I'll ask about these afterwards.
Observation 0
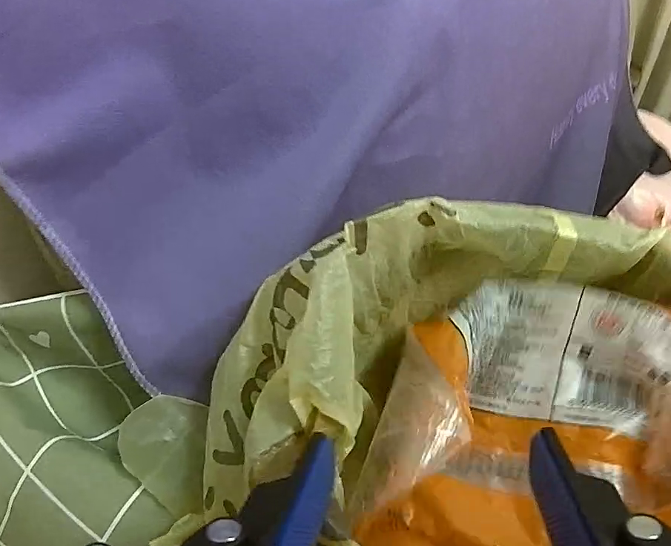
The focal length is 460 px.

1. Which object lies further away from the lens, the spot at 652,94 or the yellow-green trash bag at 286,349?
It would be the spot at 652,94.
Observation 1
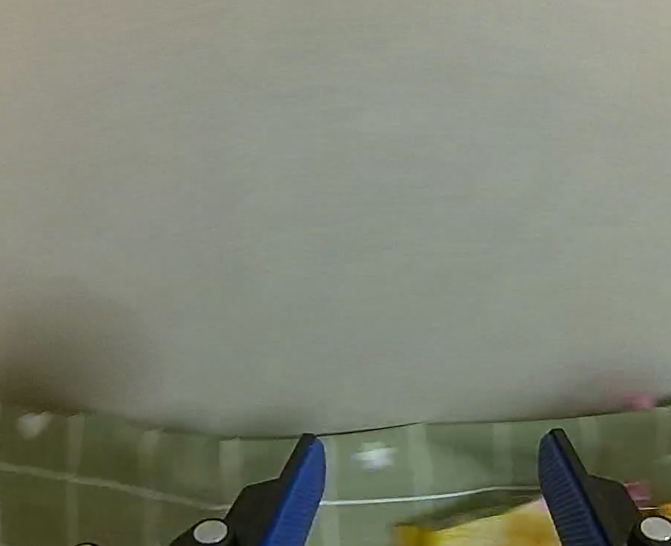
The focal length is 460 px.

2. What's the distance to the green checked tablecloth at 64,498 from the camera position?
Depth: 19.2 centimeters.
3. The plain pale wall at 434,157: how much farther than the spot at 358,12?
Estimated 2.8 centimeters.
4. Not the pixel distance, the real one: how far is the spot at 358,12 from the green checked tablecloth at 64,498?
I'd say 25.5 centimeters.
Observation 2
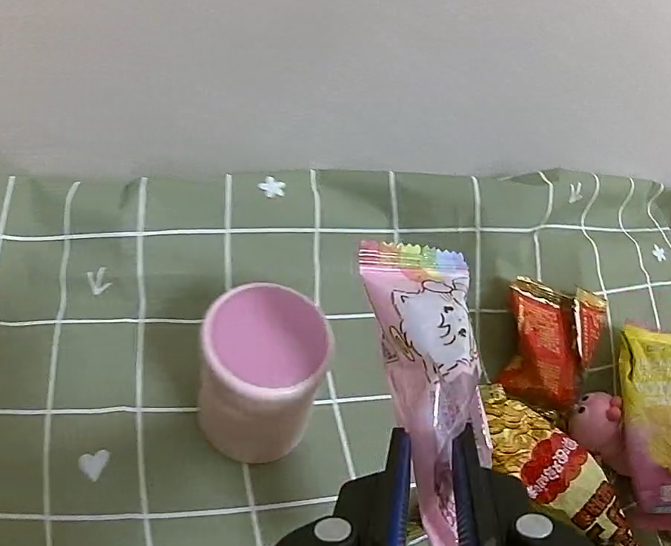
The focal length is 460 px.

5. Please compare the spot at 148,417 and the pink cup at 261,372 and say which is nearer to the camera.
The closer one is the pink cup at 261,372.
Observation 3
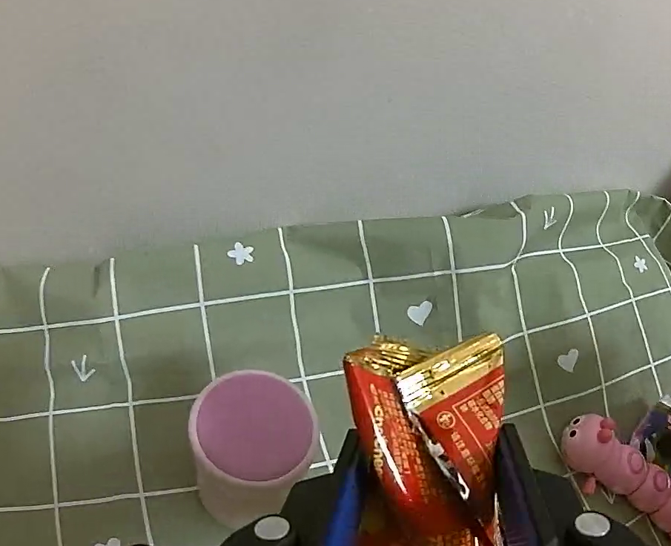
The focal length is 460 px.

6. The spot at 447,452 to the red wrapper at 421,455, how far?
About 0.6 centimeters apart.
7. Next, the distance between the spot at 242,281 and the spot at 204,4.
About 14.2 centimeters apart.
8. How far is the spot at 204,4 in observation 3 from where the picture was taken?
The spot at 204,4 in observation 3 sits about 16.4 centimeters away.
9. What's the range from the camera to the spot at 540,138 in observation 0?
I'd estimate 39.0 centimeters.
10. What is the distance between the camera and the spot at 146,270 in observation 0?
Somewhere near 17.9 centimeters.
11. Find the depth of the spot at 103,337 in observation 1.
Depth: 19.0 centimeters.
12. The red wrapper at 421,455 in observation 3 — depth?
9.5 centimeters.
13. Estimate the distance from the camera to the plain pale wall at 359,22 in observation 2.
It's 20.1 centimeters away.
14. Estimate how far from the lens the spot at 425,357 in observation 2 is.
The depth is 11.6 centimeters.
